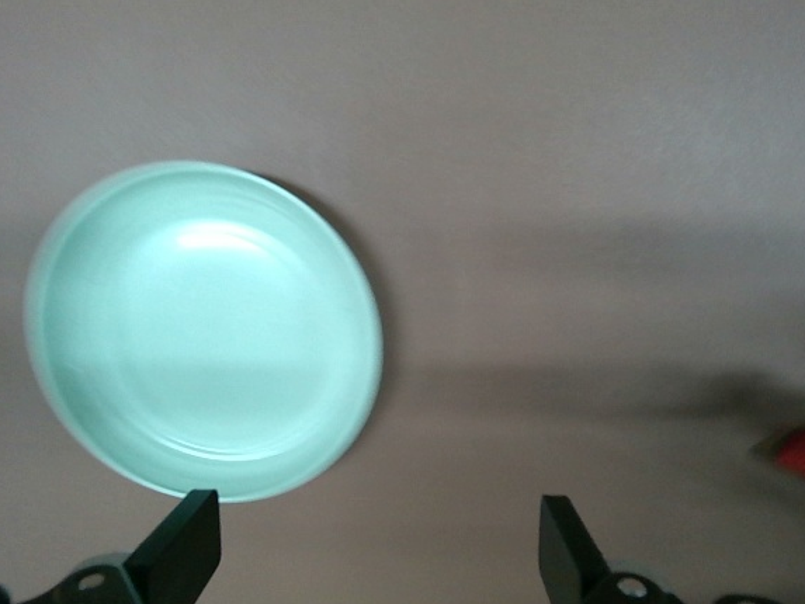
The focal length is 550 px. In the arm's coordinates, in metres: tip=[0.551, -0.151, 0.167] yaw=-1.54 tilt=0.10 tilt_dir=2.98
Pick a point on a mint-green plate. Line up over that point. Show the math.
Mint-green plate: at (205, 333)
Where the gripper would land: (403, 369)
Offset right in the image ~ -0.118 m
Offset up in the image ~ 0.025 m
Image right, in the arm's axes = (cos(yaw), sin(yaw)) = (cos(-1.54), sin(-1.54)) = (0.031, -1.000)
Image up, in the arm's axes = (-sin(yaw), cos(yaw)) = (1.000, 0.031)
Move = offset right * image right + offset up * image up = -0.118 * (0.031, -1.000) + 0.025 * (1.000, 0.031) = (0.021, 0.119) m
New position = tip + move = (0.551, -0.151) + (0.021, 0.119) = (0.572, -0.032) m
Distance to move = sqrt(0.021**2 + 0.119**2) = 0.121 m
Already lined up (within 0.02 m)? 0.121 >= 0.02, so no
